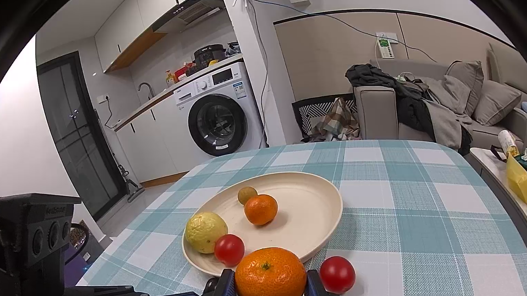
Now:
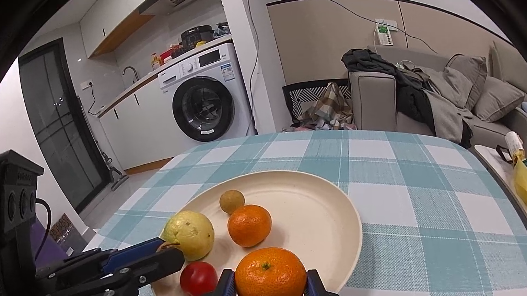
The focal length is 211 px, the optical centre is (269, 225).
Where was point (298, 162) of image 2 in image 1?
[301, 167]
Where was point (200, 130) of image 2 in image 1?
[214, 145]
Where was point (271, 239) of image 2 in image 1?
[277, 220]
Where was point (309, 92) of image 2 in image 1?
[317, 108]
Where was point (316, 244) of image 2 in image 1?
[311, 221]
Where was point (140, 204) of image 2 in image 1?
[166, 204]
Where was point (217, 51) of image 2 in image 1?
[229, 70]
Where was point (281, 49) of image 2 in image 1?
[289, 66]
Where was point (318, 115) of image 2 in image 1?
[326, 130]
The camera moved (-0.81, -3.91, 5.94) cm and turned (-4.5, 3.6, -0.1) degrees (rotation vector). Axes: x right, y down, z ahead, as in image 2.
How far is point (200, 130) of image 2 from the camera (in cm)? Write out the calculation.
In image 1: (214, 145)
Lens distortion: too large to triangulate
Depth by eye ≈ 125.8 cm
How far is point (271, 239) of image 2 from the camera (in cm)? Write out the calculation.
In image 1: (277, 220)
Lens distortion: small
Corrected for the turn = (277, 220) rotated by (4.5, -3.6, 0.1) degrees = (264, 203)
Parallax in y = 203 - 239 = -36 px
Pixels from centre = 203 - 225 = -22 px
Depth = (focal length × move down - pixels from centre × move ahead) / parallax = (211 × (-3.91) - (-22) × 5.94) / (-36) = (-825.01 - (-130.68)) / (-36) = -694.33 / (-36) = 19.3 cm
